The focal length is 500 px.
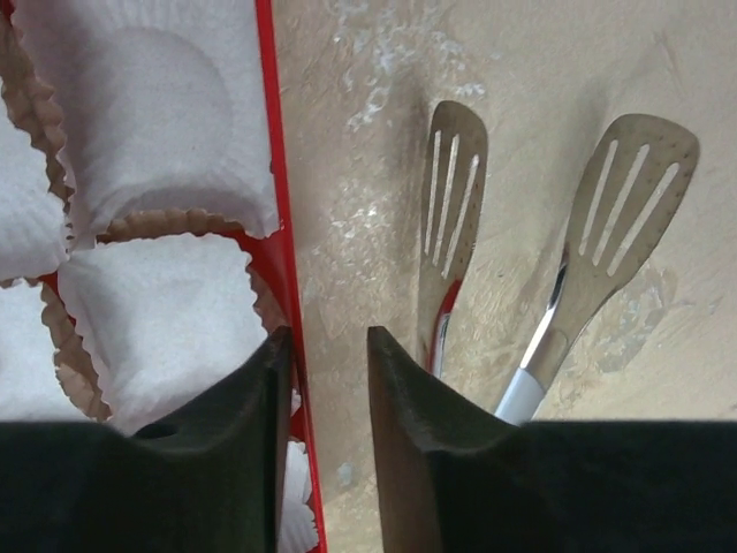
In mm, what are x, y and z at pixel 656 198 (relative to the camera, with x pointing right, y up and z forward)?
(92, 25, 166)

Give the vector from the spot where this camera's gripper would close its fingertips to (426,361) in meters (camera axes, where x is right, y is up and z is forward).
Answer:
(0.033, -0.014, 0.039)

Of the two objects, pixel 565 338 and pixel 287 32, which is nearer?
pixel 287 32

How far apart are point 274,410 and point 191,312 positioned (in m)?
0.095

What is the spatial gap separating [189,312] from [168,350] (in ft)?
0.061

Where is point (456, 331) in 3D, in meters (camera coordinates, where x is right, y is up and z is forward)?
(0.037, -0.023, 0.217)

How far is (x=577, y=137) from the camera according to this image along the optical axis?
0.625 feet

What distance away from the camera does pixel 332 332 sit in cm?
20.2

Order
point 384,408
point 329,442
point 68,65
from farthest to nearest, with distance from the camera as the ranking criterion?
point 329,442, point 68,65, point 384,408

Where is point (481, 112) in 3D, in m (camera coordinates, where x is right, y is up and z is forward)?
(0.039, 0.057, 0.177)

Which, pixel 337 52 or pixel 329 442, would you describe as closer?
pixel 337 52

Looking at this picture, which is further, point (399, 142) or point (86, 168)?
point (399, 142)

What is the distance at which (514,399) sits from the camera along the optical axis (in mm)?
223

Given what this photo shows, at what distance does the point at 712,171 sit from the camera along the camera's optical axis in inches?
8.34

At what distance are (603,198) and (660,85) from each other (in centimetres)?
4.6

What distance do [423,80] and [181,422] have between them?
0.135m

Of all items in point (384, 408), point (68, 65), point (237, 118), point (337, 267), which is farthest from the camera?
point (337, 267)

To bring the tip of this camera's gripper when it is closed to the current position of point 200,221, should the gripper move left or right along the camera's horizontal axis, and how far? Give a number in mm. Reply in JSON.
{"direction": "left", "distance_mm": 41}

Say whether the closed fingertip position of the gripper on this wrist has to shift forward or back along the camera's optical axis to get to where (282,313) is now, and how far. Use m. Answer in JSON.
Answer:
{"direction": "forward", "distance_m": 0.025}

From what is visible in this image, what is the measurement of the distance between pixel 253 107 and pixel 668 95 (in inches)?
5.97

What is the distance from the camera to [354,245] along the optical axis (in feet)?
0.614

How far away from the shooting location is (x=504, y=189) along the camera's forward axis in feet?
0.631

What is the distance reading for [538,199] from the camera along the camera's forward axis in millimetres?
198

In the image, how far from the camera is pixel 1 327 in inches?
6.00

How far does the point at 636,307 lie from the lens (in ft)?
0.773

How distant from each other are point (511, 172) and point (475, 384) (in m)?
0.099

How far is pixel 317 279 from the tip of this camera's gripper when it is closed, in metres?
0.045
